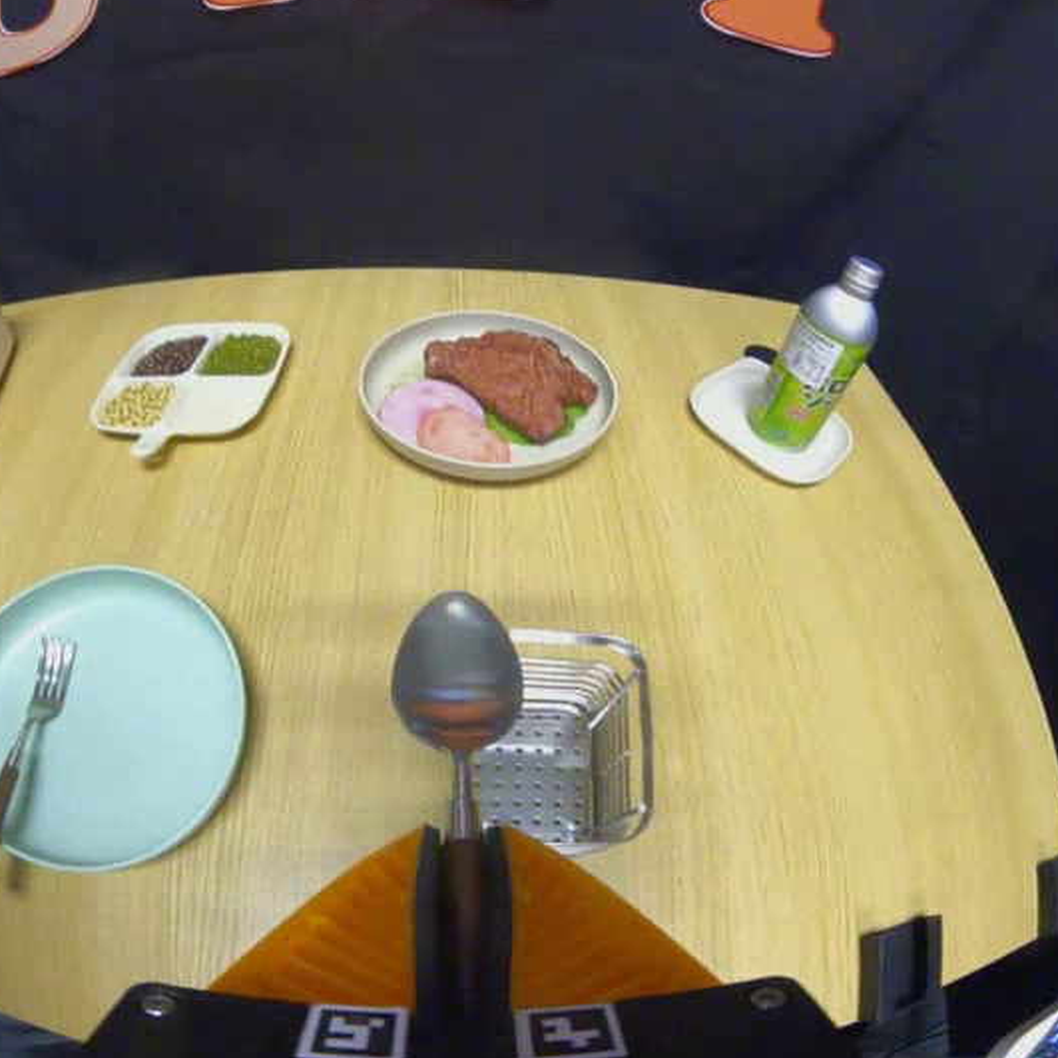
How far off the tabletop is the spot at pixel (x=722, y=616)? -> 0.000 m.
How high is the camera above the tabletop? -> 0.338 m.
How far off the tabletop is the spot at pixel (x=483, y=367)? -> 0.029 m.
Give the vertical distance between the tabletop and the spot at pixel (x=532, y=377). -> 0.035 m.
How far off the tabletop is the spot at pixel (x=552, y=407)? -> 0.028 m.
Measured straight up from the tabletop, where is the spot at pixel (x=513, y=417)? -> 0.020 m.
